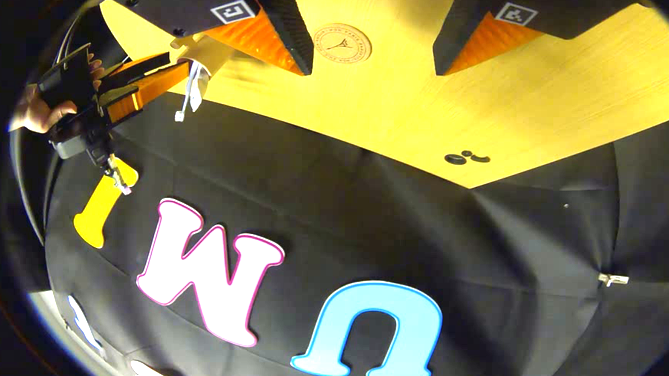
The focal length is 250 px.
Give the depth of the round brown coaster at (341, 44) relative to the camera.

Roughly 27.3 centimetres from the viewpoint.

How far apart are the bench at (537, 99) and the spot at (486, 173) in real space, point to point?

Best guess: 30.8 centimetres.

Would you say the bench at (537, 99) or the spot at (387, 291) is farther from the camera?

Farther: the spot at (387, 291)

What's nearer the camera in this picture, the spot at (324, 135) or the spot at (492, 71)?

That would be the spot at (492, 71).

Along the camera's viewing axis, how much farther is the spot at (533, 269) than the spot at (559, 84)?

27.1 centimetres, approximately.

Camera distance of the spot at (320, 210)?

Roughly 54.3 centimetres.

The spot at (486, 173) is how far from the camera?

49.6 centimetres from the camera.

